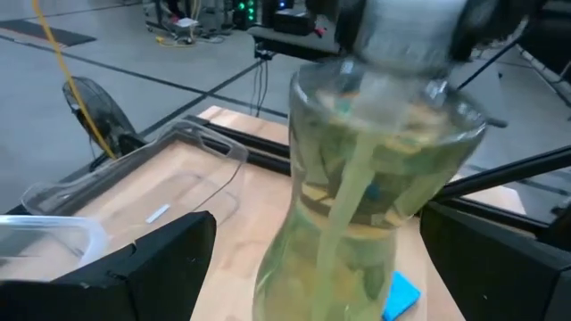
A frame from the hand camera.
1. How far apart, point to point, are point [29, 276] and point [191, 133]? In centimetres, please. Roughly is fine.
Looks like 36 cm.
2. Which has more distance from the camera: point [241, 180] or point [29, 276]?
Point [241, 180] is deeper.
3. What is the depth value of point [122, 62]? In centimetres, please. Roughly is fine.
Close to 316 cm.
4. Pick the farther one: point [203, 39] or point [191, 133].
Probably point [203, 39].
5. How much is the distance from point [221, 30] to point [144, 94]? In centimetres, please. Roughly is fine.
The distance is about 234 cm.
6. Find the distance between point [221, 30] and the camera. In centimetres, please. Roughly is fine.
It's about 445 cm away.
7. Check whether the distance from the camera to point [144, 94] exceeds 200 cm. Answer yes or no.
yes
